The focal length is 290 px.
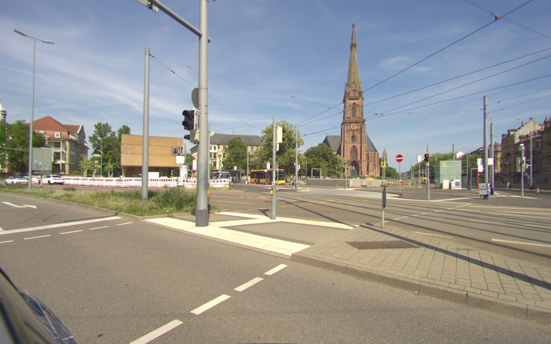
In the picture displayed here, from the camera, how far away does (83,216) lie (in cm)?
1001

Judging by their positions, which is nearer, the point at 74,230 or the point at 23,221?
the point at 74,230

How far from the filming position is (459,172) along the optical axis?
42.3 meters

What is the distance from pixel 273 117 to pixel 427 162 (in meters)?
13.8

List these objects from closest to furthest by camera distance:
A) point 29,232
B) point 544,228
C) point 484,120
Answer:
point 29,232
point 544,228
point 484,120

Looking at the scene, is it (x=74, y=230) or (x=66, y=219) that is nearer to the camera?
(x=74, y=230)

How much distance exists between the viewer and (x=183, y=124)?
303 inches

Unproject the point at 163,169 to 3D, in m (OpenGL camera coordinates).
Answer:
(-18.79, 0.24, -49.88)

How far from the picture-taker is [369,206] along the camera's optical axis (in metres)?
14.5

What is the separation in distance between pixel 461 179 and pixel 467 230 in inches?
1624

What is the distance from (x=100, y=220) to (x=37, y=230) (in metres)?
1.69

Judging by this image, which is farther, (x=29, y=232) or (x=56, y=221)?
(x=56, y=221)

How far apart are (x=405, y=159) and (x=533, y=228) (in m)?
13.8

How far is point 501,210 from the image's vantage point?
43.5ft

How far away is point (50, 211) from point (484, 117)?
27.6 meters

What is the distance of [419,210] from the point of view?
43.1 feet

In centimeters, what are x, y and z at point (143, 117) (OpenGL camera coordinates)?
(-585, 242, -1316)

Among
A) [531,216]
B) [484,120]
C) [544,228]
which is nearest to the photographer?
[544,228]

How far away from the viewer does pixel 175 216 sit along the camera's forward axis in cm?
989

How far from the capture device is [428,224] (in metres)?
8.75

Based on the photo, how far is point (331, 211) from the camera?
12243 millimetres

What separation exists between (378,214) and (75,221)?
1068cm

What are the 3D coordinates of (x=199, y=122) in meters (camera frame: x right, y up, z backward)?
(-2.01, 1.31, -7.97)
